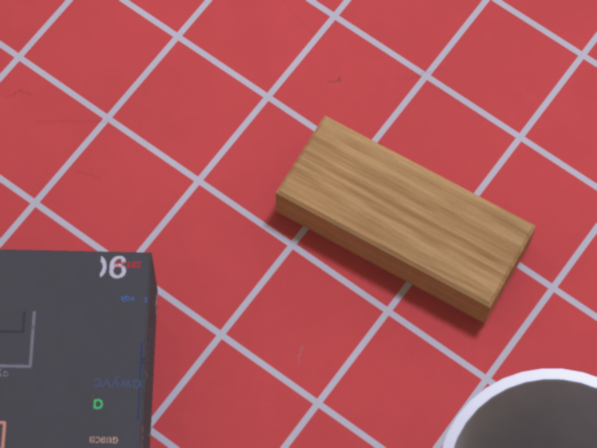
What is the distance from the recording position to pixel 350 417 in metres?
0.635

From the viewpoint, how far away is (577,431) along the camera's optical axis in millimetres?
562

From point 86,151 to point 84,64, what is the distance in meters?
0.035

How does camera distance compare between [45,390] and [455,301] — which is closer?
[45,390]

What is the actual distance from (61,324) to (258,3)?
0.155 metres

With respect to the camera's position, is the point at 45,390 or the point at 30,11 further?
the point at 30,11

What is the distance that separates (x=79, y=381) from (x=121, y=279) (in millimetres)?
36

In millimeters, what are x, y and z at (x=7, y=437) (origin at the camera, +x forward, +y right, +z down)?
(592, -91, 67)

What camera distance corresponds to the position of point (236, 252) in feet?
2.154

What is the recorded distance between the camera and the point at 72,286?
611 mm

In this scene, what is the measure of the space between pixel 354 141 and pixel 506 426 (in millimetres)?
135

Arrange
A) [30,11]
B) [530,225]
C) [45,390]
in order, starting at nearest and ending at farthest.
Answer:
[45,390], [530,225], [30,11]

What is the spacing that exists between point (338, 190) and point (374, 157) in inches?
0.70

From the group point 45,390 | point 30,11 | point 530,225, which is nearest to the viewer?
point 45,390

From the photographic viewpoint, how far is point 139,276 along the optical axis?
0.613 metres

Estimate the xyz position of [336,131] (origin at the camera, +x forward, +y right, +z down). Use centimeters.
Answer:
(65.4, 1.3, -3.2)

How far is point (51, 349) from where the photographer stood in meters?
0.603

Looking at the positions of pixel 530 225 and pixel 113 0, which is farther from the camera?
pixel 113 0

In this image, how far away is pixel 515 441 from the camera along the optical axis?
0.575 meters

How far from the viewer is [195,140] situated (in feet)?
2.206

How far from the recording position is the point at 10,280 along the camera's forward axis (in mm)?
612

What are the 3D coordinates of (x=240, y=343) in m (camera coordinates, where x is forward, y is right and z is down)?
(0.644, -0.020, 0.041)
